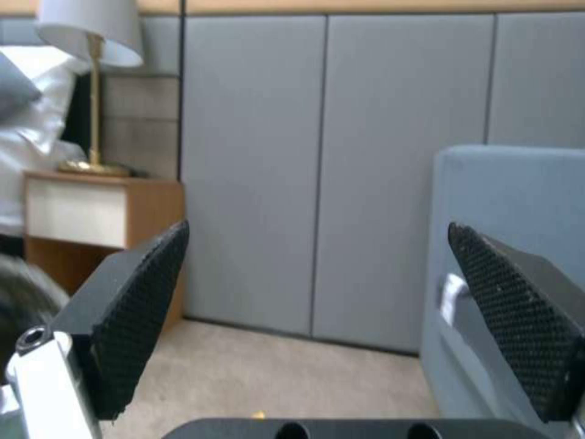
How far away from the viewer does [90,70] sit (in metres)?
1.202

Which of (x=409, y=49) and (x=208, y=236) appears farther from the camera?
(x=208, y=236)

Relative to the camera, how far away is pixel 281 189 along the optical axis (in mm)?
1138

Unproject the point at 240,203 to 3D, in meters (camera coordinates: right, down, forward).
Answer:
(-0.197, -0.051, 1.178)

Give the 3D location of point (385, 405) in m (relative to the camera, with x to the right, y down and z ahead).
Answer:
(0.273, 0.398, 0.863)

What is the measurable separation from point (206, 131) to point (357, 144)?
22.78 inches

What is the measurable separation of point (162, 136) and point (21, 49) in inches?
20.96

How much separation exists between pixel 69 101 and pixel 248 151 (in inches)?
28.88

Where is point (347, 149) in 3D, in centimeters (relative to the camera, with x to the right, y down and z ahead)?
(20.2, -19.0, 107.0)

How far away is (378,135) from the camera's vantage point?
3.417 ft

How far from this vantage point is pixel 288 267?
1171mm

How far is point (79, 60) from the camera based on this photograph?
3.855ft

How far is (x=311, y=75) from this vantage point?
1.065m

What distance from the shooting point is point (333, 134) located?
1074 mm

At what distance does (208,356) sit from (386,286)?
2.166 ft

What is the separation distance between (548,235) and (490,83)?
1.292 ft

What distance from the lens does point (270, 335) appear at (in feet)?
3.944

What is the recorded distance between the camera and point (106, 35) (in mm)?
976

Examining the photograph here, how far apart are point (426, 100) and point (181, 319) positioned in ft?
3.700

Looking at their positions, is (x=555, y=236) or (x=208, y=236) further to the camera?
(x=208, y=236)
